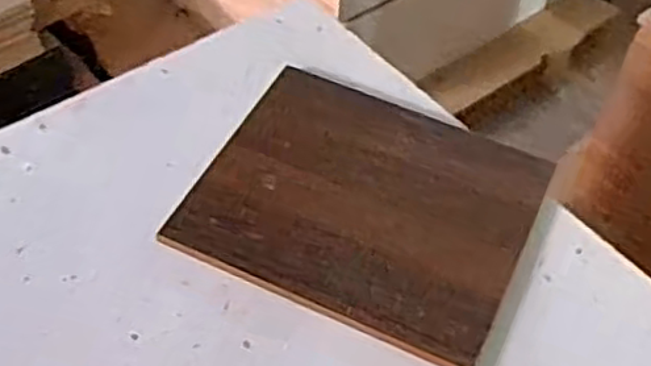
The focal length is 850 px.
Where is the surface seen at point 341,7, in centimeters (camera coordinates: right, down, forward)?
(3.4, -38.0, 187.4)

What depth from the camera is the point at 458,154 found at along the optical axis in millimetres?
1057

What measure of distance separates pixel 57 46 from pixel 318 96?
3.744 feet

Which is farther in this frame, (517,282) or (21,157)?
(21,157)

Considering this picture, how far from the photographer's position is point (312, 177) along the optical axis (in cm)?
100.6

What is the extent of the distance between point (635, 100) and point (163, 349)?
4.229 feet

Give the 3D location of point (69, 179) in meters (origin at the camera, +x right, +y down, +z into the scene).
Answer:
(-0.305, -0.004, 1.009)

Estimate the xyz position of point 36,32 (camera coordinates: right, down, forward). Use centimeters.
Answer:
(-67.6, -35.2, 199.6)

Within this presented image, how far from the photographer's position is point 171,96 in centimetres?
110.7

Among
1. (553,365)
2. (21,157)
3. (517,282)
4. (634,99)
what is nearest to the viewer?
(553,365)

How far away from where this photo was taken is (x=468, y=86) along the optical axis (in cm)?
253.5

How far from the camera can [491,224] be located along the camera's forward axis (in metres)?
0.97

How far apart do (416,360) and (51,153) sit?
50.0 centimetres

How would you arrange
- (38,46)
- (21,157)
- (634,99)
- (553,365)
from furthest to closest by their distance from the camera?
1. (38,46)
2. (634,99)
3. (21,157)
4. (553,365)

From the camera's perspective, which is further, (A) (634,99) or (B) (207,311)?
(A) (634,99)

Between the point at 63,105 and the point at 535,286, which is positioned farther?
the point at 63,105

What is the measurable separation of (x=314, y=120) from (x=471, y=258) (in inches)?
10.45

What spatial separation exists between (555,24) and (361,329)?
6.701 feet

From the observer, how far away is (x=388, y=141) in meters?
1.06

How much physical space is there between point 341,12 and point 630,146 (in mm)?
677

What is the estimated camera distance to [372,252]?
3.099 feet

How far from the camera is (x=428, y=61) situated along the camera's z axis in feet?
7.61

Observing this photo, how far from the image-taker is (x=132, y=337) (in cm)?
84.6
